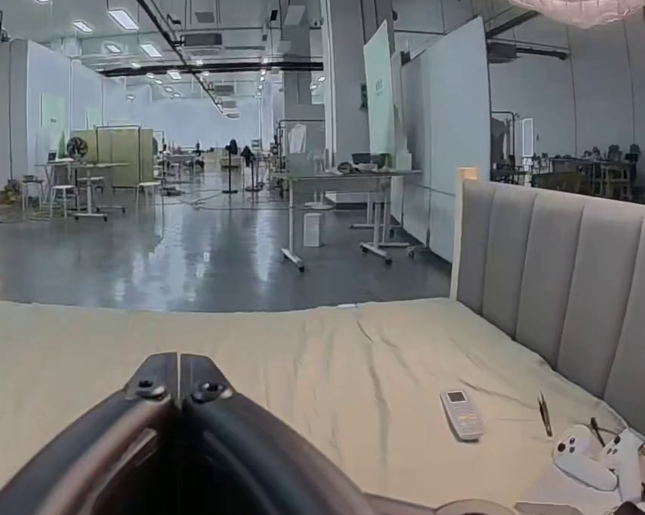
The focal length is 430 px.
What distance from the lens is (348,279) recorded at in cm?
323.4

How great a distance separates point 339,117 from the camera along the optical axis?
6010 millimetres

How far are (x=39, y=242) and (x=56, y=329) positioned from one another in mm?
3699

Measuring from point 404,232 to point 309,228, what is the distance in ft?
3.969

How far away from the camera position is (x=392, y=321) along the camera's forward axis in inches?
46.08

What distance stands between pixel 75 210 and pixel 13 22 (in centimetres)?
423.9

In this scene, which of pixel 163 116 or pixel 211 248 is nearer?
pixel 211 248

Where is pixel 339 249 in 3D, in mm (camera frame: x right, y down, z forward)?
(161, -68, 4094)

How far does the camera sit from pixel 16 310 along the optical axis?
3.292ft

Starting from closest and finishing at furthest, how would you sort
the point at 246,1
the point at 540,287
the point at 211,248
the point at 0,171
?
the point at 540,287, the point at 211,248, the point at 0,171, the point at 246,1

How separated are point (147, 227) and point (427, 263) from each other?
10.516 ft

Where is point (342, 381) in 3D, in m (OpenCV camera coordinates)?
(0.049, 0.250, 0.863)

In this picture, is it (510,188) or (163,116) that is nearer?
(510,188)

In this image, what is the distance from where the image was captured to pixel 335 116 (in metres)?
6.002

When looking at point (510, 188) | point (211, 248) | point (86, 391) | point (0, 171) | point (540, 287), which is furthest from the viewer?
point (0, 171)

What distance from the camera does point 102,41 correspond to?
647.8 cm

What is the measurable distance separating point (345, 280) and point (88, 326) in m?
2.363

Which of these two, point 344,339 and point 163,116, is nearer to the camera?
point 344,339

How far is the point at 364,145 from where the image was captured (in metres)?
6.084

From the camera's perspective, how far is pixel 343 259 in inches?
148.03

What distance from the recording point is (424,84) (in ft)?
12.295

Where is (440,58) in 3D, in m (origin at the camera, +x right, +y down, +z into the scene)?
(1.070, -1.565, 3.293)

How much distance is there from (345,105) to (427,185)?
2684mm
